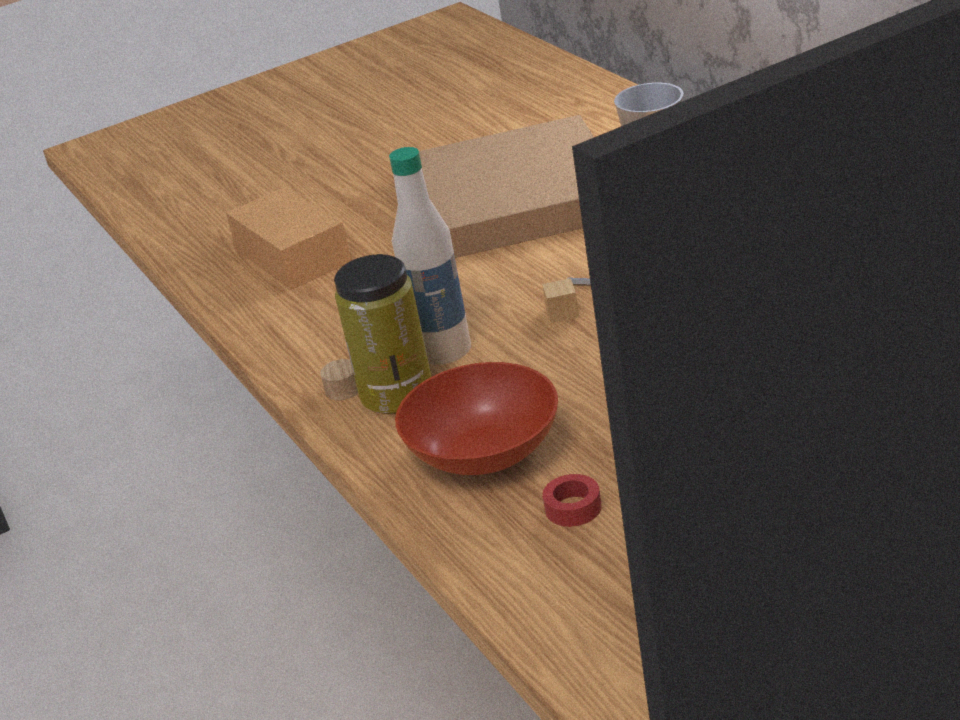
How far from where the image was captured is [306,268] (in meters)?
1.768

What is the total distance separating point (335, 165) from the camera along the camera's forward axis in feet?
6.678

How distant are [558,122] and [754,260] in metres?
1.172

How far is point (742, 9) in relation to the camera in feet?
6.402

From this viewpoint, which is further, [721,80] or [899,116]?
[721,80]

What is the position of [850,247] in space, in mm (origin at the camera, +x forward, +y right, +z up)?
(833, 205, 62)

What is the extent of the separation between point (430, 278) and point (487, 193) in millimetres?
309

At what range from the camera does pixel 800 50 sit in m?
1.880

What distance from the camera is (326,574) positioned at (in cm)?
254.8

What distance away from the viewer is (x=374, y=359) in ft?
4.850

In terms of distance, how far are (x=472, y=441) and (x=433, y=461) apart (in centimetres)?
8.6

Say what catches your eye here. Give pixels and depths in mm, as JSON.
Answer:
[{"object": "jar", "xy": [381, 330], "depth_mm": 1460}, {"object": "block", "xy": [560, 300], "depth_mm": 1604}]

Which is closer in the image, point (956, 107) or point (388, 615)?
point (956, 107)

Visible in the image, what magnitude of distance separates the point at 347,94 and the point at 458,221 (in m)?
0.558

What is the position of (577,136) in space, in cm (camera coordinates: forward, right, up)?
(189.9, 12.3, 28.2)

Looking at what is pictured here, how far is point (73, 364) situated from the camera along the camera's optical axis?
10.708 ft

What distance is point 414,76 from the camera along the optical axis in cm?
225.3

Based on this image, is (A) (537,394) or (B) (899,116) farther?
(A) (537,394)
